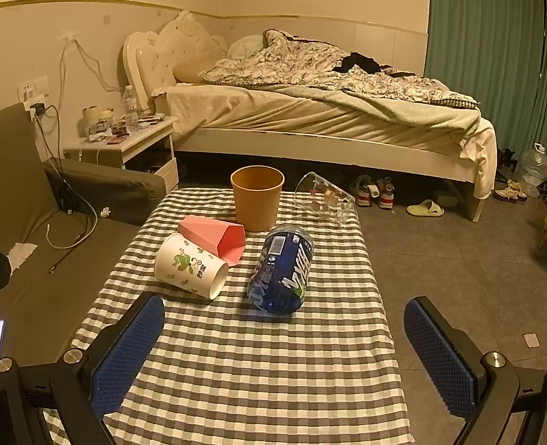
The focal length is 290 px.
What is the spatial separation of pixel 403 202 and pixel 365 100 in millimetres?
664

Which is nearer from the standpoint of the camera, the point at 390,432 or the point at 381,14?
the point at 390,432

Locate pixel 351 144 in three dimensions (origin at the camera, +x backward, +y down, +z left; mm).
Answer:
(-1367, -386, -389)

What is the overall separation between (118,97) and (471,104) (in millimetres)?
1938

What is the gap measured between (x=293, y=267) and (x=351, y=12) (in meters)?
2.782

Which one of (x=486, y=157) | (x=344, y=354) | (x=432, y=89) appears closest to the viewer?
(x=344, y=354)

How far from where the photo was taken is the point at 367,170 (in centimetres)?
162.2

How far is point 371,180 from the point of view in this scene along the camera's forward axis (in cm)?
157.6

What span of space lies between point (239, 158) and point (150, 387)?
168.9 cm

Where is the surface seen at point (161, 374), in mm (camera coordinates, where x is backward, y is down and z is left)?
(-271, 168, 125)

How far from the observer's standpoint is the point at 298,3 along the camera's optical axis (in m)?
2.155

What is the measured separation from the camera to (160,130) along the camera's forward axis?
1278 mm

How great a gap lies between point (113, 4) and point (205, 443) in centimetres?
179.9

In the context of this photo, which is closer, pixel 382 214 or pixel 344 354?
pixel 344 354

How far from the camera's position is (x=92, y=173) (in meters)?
0.847

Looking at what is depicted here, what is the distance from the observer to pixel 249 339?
32.0cm

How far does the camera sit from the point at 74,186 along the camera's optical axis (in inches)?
34.00

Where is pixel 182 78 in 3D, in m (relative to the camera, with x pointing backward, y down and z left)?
(-1.603, -0.900, 0.585)

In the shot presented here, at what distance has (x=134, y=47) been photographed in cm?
124.8

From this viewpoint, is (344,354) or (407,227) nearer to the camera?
(344,354)

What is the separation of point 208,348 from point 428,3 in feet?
10.406

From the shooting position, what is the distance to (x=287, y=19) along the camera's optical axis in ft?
7.435

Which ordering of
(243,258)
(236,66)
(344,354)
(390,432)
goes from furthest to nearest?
(236,66) > (243,258) > (344,354) > (390,432)
